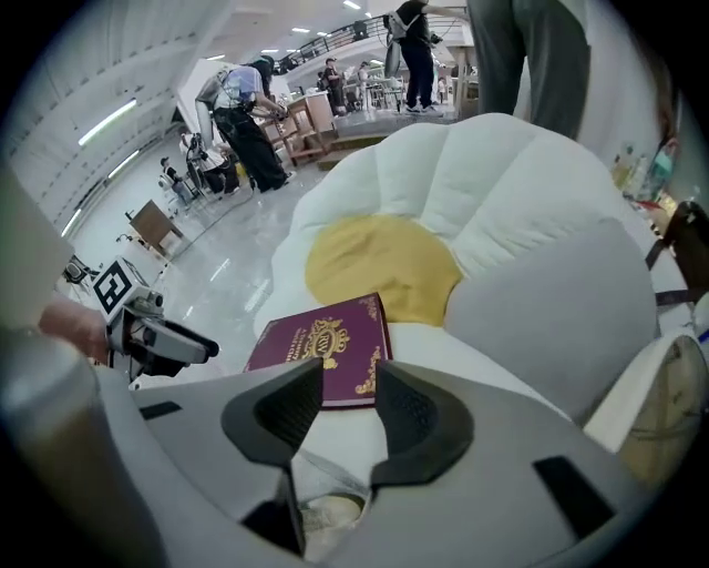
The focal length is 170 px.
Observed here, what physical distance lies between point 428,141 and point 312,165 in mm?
1799

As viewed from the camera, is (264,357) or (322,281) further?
(322,281)

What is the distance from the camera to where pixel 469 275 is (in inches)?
12.41

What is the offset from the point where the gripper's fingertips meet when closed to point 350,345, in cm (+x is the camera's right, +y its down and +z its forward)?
(0.5, 2.5, 8.8)

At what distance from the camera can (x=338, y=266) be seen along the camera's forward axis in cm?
41.9

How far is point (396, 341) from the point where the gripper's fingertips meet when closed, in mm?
171

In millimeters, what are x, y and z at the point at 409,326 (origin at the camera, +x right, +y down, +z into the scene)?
(98, 79, 276)

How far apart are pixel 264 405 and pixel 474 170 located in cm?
51.6

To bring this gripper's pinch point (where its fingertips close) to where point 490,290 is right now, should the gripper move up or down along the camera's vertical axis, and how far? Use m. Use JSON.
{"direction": "up", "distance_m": 0.037}

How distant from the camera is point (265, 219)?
121.6cm

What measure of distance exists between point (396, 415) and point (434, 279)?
30.5cm

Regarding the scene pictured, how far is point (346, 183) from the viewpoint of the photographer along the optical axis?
528 millimetres

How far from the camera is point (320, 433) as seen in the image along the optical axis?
159 mm

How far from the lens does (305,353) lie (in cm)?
21.1

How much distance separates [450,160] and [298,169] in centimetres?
204.2

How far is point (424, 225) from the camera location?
0.45m

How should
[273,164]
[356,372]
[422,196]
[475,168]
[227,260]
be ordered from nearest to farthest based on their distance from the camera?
[356,372]
[475,168]
[422,196]
[227,260]
[273,164]

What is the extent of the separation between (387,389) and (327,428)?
13.6cm

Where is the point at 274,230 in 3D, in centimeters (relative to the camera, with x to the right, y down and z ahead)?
(-54.1, -35.1, 107.3)

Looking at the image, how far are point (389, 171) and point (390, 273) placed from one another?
36.0cm

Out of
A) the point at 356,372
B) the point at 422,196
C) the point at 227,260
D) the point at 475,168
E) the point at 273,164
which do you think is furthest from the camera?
the point at 273,164

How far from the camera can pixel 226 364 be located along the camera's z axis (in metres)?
0.58

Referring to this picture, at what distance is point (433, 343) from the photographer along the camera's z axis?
23.1 centimetres

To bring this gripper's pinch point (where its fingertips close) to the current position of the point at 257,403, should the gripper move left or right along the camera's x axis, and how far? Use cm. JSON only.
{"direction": "left", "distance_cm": 2.9}

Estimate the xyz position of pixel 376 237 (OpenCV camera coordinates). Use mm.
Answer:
(63, -115, 437)

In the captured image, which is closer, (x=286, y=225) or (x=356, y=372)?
(x=356, y=372)
